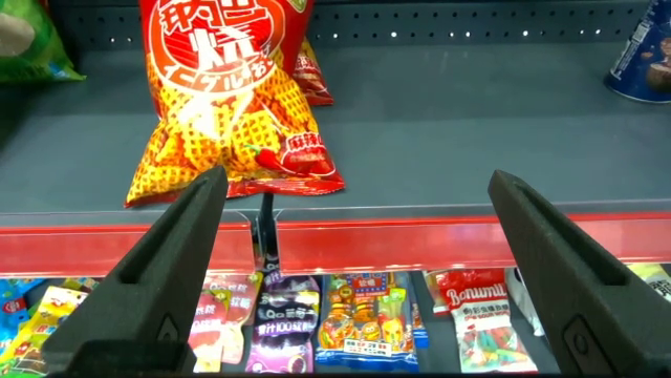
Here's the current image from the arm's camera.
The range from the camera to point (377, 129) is 27.7 centimeters.
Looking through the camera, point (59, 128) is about 26.7 centimeters away.
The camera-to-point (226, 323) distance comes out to 45.2 centimeters.
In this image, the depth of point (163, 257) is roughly 8.2 centimeters.
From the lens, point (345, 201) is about 20.6 centimeters away.
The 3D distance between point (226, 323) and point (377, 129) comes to 33.4 centimeters.
